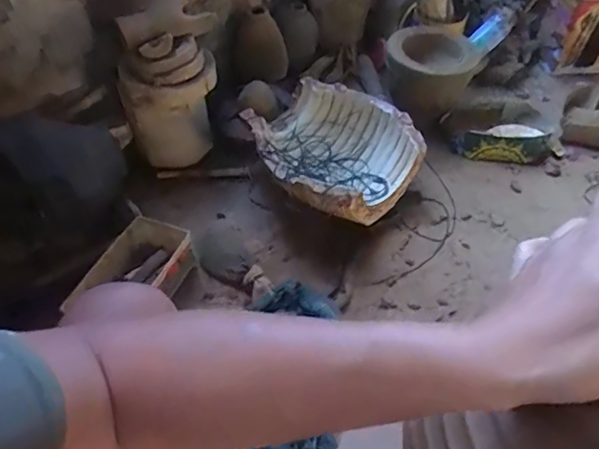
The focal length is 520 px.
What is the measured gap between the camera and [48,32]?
1.041 m

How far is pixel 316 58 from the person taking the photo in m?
1.388

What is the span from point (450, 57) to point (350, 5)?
30.2 cm

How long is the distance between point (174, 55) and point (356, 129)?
42.9 centimetres

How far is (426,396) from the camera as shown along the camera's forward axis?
283 mm

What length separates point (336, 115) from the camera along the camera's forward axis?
3.935ft

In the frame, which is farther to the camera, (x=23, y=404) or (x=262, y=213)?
(x=262, y=213)

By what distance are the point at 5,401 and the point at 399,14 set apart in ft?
4.561

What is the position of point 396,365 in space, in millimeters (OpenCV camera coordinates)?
(51, 75, 277)

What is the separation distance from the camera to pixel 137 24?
1.057 meters

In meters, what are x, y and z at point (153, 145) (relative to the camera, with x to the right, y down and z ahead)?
(-0.329, -0.178, 1.175)

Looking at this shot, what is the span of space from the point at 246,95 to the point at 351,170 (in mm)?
313

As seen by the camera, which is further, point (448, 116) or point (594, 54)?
point (594, 54)

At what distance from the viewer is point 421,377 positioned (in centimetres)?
27.5

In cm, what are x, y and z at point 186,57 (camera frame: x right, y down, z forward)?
(-22.7, -33.5, 104.4)

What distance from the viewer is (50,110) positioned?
111.6 centimetres

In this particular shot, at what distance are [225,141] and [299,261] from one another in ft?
1.214

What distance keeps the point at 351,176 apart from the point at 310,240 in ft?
0.628

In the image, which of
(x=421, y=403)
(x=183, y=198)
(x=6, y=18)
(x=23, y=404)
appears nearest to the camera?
(x=23, y=404)

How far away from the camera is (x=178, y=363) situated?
303mm

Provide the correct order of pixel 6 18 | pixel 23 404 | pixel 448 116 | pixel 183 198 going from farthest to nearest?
pixel 448 116 → pixel 183 198 → pixel 6 18 → pixel 23 404

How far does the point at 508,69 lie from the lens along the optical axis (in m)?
1.445

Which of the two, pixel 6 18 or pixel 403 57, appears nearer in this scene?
pixel 6 18
